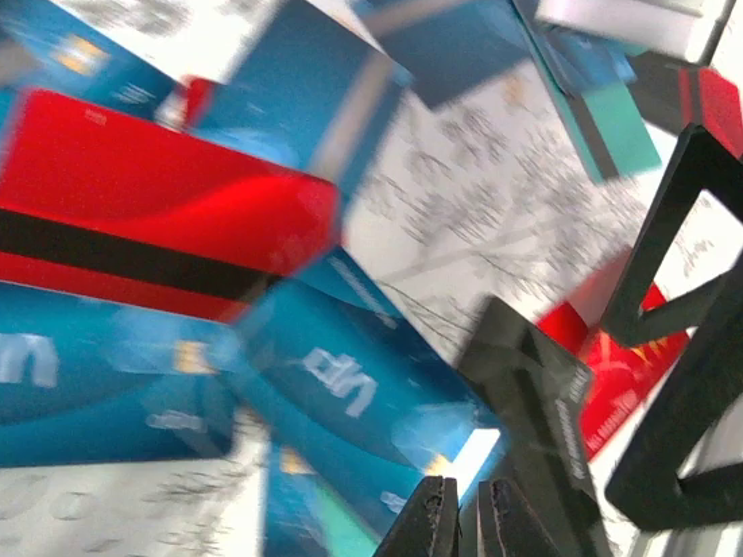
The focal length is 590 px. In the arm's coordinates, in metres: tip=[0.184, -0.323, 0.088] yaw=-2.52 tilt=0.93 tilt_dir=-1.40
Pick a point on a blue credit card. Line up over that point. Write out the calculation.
Blue credit card: at (332, 367)
Going straight down, the gripper lands at: (325, 518)
Gap right in the image ≈ -0.003 m
Gap up in the image ≈ 0.041 m
Image right, in the arm's axes = (cos(yaw), sin(yaw)) = (cos(-2.52), sin(-2.52)) = (-0.813, -0.582)
Image up, in the arm's axes = (-sin(yaw), cos(yaw)) = (0.582, -0.813)
Move = gap right * image right + gap up * image up = -0.003 * (-0.813, -0.582) + 0.041 * (0.582, -0.813) = (0.026, -0.032) m
Goal = tip + move = (0.184, -0.323) + (0.026, -0.032) = (0.210, -0.355) m
Length of the move = sqrt(0.026^2 + (-0.032)^2) = 0.041 m
Lined up before moving (within 0.02 m)? 0.041 >= 0.02, so no
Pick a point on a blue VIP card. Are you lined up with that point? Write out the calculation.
Blue VIP card: at (308, 101)
Going straight down, the gripper lands at: (325, 518)
Gap right in the image ≈ -0.018 m
Gap up in the image ≈ 0.133 m
Image right, in the arm's axes = (cos(yaw), sin(yaw)) = (cos(-2.52), sin(-2.52)) = (-0.813, -0.582)
Image up, in the arm's axes = (-sin(yaw), cos(yaw)) = (0.582, -0.813)
Move = gap right * image right + gap up * image up = -0.018 * (-0.813, -0.582) + 0.133 * (0.582, -0.813) = (0.092, -0.098) m
Goal = tip + move = (0.184, -0.323) + (0.092, -0.098) = (0.276, -0.421) m
Length of the move = sqrt(0.092^2 + (-0.098)^2) = 0.134 m
Lined up (within 0.02 m)? 0.134 >= 0.02, so no
